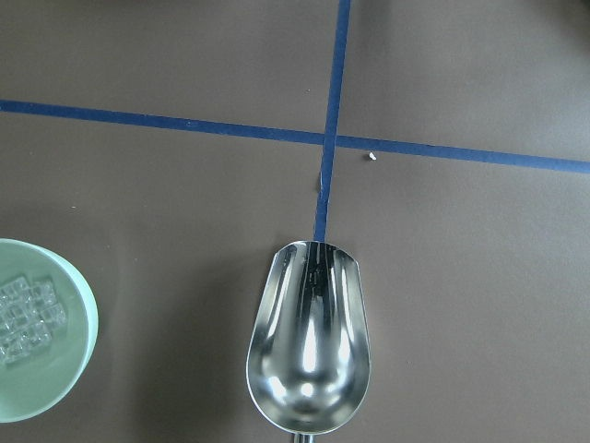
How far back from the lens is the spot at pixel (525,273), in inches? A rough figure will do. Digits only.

15

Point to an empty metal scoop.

(310,351)

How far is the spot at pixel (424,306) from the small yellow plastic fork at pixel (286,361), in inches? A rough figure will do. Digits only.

Can't see any small yellow plastic fork.

